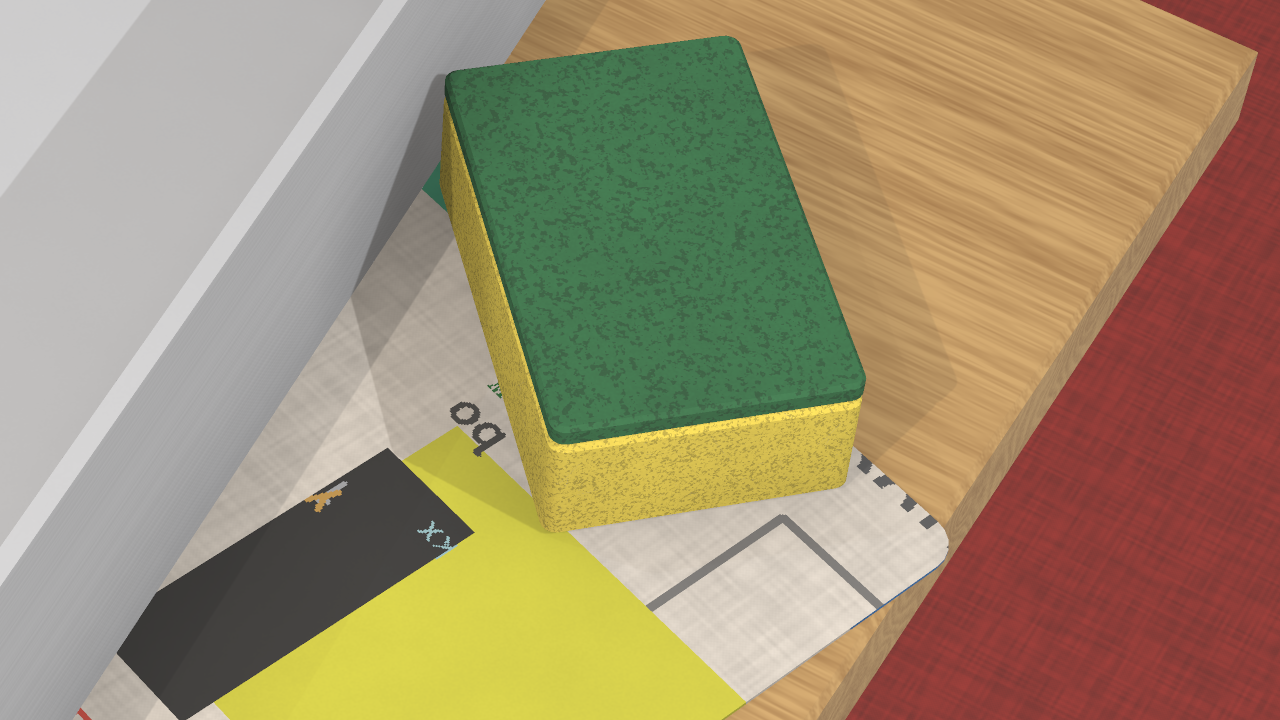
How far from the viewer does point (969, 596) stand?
1.839 m

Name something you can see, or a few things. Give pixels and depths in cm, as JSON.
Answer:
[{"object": "sponge", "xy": [647, 283], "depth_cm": 81.4}]

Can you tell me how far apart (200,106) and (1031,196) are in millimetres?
204

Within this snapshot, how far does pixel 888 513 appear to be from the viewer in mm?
827

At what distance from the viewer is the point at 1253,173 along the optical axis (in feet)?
6.706

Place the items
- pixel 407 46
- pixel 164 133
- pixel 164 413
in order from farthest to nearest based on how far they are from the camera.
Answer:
pixel 164 133, pixel 407 46, pixel 164 413

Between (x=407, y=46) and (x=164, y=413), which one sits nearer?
(x=164, y=413)

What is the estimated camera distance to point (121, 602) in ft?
2.548

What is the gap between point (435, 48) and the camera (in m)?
0.847

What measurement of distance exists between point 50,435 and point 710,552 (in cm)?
15.0

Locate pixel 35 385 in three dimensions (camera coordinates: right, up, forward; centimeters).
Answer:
(-13.7, -0.6, 82.7)

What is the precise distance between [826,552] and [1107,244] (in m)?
0.122

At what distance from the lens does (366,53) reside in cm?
80.2

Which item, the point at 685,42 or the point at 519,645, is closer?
the point at 519,645

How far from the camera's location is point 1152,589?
185.1 cm

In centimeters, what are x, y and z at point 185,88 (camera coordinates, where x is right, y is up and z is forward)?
(-11.1, 6.6, 89.0)

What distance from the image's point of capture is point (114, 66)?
2.929ft

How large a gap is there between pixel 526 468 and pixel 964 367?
4.35 inches
